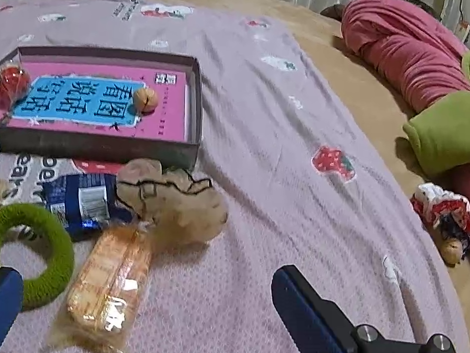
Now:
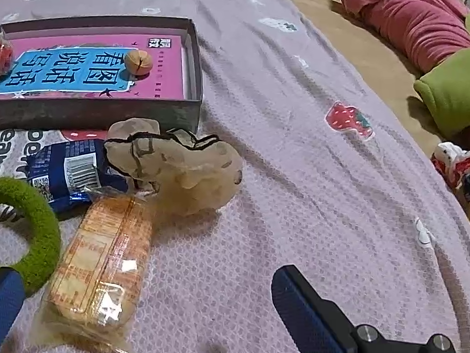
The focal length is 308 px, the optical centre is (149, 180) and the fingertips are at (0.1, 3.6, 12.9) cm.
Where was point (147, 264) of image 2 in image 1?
[145, 283]
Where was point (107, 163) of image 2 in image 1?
[115, 197]
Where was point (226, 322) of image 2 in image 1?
[207, 335]
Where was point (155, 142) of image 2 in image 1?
[158, 188]
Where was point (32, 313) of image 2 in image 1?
[48, 318]
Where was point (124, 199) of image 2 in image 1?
[129, 230]
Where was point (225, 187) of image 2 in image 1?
[213, 224]
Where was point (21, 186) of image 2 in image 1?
[42, 211]
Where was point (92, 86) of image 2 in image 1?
[102, 118]
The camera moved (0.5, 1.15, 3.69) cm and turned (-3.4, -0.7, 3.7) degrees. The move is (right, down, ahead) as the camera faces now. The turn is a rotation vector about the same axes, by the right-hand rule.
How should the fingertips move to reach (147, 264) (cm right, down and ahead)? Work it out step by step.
Match in image 1: (145, 283)
Lens distortion: small
Without the rotation = (145, 283) rotated by (3.4, 0.7, -3.7) degrees = (155, 263)
Shift in x = 155 - 147 = 8 px, too small to triangulate
Depth by eye ≈ 17.2 cm
Right of the camera = (x - centre x) · depth / focal length = (147 - 149) · 17.2 / 308 = -0.1 cm
Down from the camera = (y - centre y) · depth / focal length = (264 - 180) · 17.2 / 308 = 4.7 cm
From the fingertips = (right, down, depth) - fingertips = (-0.1, 4.7, 17.2) - (0.1, 3.6, 12.9) = (-0.2, 1.1, 4.3) cm
Would the fingertips close on that exact spot? no
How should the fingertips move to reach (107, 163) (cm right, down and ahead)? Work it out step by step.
Match in image 1: (115, 197)
Lens distortion: small
Without the rotation = (115, 197) rotated by (3.4, 0.7, -3.7) degrees = (119, 181)
Shift in y = 181 - 163 = 18 px
Pixels from centre = 181 - 180 = 1 px
Depth = (focal length · move down - pixels from centre · move ahead) / shift = (308 · 1.15 - 1 · 3.69) / 18 = (354.2 - 3.69) / 18 = 350.51 / 18 = 19.5 cm
Right of the camera = (x - centre x) · depth / focal length = (107 - 149) · 19.5 / 308 = -2.7 cm
Down from the camera = (y - centre y) · depth / focal length = (163 - 180) · 19.5 / 308 = -1.1 cm
From the fingertips = (right, down, depth) - fingertips = (-2.7, -1.1, 19.5) - (0.1, 3.6, 12.9) = (-2.8, -4.7, 6.6) cm
Would the fingertips close on that exact spot? no
